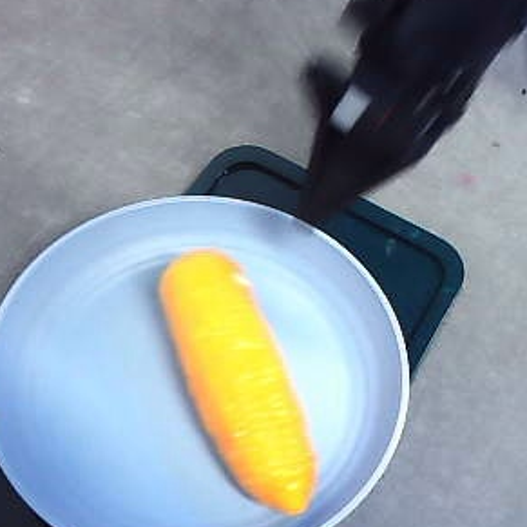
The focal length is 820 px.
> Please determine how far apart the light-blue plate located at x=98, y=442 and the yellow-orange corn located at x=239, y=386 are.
approx. 7.6 cm
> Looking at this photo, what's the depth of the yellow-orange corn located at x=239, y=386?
approx. 40.0 cm
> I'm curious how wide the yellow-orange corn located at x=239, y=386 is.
approx. 4.7 cm
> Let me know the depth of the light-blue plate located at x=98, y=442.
approx. 40.8 cm
